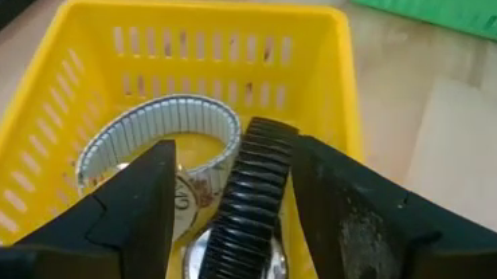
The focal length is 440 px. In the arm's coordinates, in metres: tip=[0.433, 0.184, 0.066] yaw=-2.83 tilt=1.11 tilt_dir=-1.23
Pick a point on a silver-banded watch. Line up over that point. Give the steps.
Silver-banded watch: at (173, 114)
Spot straight below the gripper: (240, 215)
Offset right in the picture ≈ -0.025 m
Offset up in the picture ≈ 0.056 m
Picture right, in the arm's axes = (cos(yaw), sin(yaw)) = (cos(-2.83), sin(-2.83)) = (-0.952, -0.307)
Picture up, in the arm's axes = (-sin(yaw), cos(yaw)) = (0.307, -0.952)
Move = offset right · picture right + offset up · picture up = -0.025 · (-0.952, -0.307) + 0.056 · (0.307, -0.952) = (0.041, -0.046) m
New position = tip + move = (0.433, 0.184) + (0.041, -0.046) = (0.474, 0.138) m
Length of the move = √(0.041² + (-0.046)²) = 0.062 m
Already lined up (within 0.02 m)? 0.062 ≥ 0.02, so no
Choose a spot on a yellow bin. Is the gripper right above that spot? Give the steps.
Yellow bin: at (132, 50)
Spot straight below the gripper: (240, 215)
Offset right in the picture ≈ -0.041 m
Offset up in the picture ≈ 0.075 m
Picture right, in the arm's axes = (cos(yaw), sin(yaw)) = (cos(-2.83), sin(-2.83)) = (-0.952, -0.307)
Picture up, in the arm's axes = (-sin(yaw), cos(yaw)) = (0.307, -0.952)
Move = offset right · picture right + offset up · picture up = -0.041 · (-0.952, -0.307) + 0.075 · (0.307, -0.952) = (0.062, -0.059) m
New position = tip + move = (0.433, 0.184) + (0.062, -0.059) = (0.495, 0.125) m
Length of the move = √(0.062² + (-0.059)²) = 0.086 m
Lined up (within 0.02 m)? 0.086 ≥ 0.02, so no
